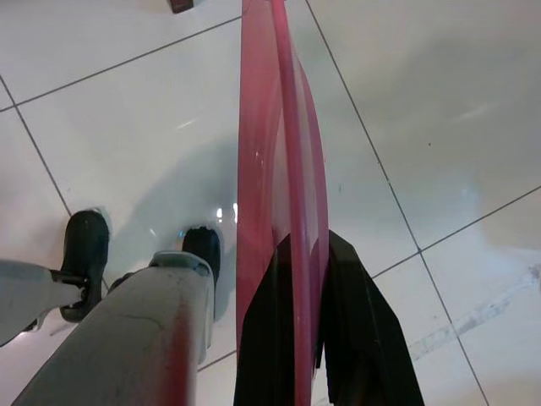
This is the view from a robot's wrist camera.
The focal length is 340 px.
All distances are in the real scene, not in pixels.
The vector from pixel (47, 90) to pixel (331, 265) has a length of 28 in.
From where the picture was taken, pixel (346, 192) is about 28 in away.
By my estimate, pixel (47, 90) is 24 in from the camera.
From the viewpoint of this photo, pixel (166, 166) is 25 in away.
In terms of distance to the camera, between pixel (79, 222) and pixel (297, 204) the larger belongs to pixel (79, 222).
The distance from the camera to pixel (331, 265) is 3 in.
